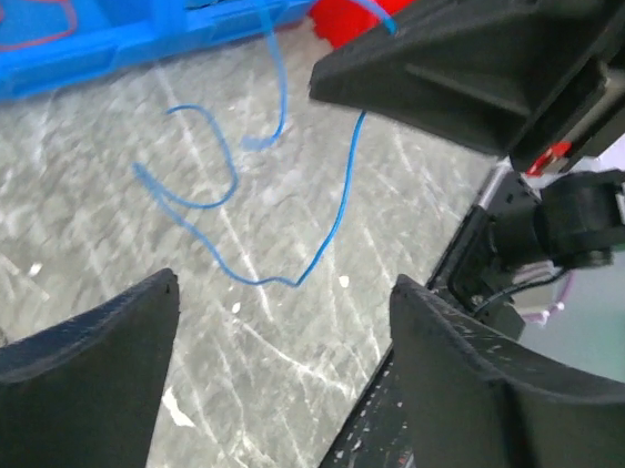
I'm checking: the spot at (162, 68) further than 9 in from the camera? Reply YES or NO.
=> YES
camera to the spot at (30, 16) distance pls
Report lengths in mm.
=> Around 339 mm
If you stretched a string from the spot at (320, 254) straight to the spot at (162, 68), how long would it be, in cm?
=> Around 20.6 cm
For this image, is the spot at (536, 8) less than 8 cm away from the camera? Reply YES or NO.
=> NO
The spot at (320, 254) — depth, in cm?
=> Around 42.7 cm
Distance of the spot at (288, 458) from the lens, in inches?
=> Around 14.5 in
